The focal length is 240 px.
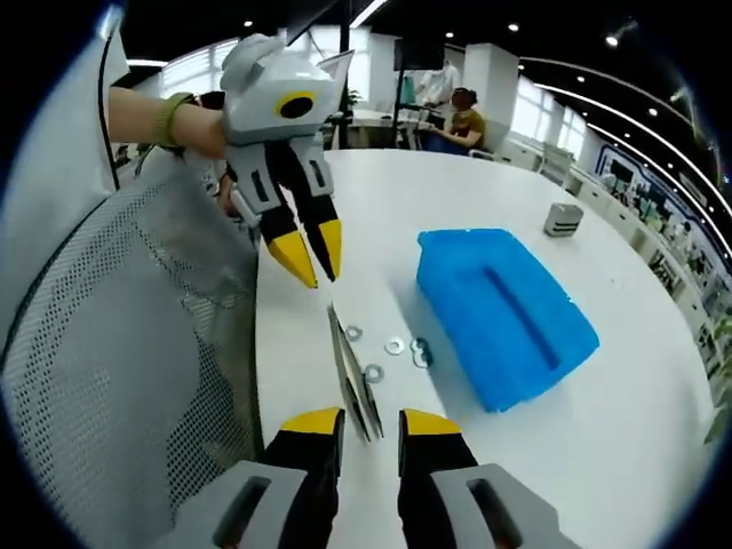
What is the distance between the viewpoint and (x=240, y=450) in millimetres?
136

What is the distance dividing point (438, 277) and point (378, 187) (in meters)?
0.297

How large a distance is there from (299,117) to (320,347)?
0.580 ft

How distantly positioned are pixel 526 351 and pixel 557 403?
0.202 feet

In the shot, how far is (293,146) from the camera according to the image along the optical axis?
0.530ft

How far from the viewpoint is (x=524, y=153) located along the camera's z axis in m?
2.213

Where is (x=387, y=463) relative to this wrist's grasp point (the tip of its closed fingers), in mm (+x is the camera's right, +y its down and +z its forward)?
(7, 49, 2)

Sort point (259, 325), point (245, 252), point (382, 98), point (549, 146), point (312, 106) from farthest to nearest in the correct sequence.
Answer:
point (382, 98) → point (549, 146) → point (245, 252) → point (259, 325) → point (312, 106)

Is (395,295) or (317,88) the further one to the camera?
(395,295)

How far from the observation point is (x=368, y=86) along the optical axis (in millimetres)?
2994

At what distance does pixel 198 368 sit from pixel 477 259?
0.296 meters

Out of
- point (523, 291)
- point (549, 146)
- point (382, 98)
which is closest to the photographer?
point (523, 291)

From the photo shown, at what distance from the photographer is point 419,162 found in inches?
23.12

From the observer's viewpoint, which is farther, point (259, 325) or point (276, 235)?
point (259, 325)

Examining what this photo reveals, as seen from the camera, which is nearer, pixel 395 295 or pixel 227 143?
pixel 227 143

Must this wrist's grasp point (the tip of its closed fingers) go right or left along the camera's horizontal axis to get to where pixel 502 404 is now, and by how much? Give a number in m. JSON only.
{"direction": "right", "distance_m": 0.086}

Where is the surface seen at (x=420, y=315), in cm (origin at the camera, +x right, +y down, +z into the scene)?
(4.6, 2.1, 21.7)

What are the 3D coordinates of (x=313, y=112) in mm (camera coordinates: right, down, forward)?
(-40, -130, 136)

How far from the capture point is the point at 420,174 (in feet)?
1.654

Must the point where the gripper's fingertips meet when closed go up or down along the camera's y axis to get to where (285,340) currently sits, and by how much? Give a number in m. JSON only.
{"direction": "up", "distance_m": 0.022}

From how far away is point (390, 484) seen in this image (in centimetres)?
11.7

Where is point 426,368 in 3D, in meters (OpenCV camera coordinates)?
(0.044, 0.060, 0.178)

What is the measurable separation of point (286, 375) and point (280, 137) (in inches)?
7.27

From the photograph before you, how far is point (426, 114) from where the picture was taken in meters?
1.732

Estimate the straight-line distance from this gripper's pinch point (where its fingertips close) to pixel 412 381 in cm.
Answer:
5.4

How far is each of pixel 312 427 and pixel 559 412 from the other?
21.0cm

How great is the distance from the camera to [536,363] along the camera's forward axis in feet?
0.585
